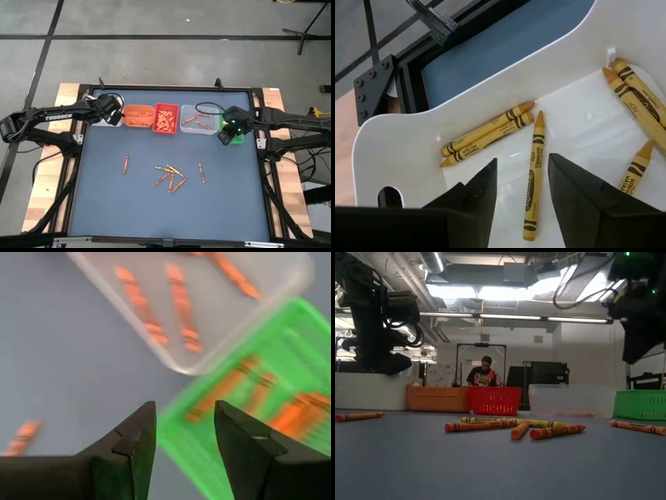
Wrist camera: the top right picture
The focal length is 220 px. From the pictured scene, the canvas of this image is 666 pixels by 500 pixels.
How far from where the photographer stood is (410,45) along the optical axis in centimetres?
23.2

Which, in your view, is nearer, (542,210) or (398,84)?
(542,210)

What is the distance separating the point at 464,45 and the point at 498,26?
0.131 ft

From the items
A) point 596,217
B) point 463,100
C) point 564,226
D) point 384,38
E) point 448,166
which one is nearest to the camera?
point 596,217

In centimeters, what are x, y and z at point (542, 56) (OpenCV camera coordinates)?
(2.5, -4.0, 13.3)

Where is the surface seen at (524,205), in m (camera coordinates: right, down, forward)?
(0.018, 0.061, 0.168)

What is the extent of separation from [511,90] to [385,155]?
0.320ft

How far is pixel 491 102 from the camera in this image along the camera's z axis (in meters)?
0.163

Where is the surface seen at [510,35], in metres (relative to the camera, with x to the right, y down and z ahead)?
(0.009, -0.083, 0.209)

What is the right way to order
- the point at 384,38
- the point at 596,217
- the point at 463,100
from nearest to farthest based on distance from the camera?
1. the point at 596,217
2. the point at 463,100
3. the point at 384,38

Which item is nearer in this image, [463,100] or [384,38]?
[463,100]

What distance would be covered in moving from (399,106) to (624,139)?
8.08 inches

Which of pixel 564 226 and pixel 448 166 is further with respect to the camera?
pixel 448 166

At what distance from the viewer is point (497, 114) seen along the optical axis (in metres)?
0.181

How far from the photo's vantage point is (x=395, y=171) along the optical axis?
15.5cm

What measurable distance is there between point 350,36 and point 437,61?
2.113m

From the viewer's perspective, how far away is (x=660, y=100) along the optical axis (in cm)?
14.4

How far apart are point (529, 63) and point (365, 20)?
2164 millimetres

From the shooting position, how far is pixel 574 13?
0.188m

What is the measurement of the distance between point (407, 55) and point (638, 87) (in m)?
0.214

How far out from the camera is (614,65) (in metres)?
0.155

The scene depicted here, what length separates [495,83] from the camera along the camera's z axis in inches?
5.66

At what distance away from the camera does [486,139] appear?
181 millimetres
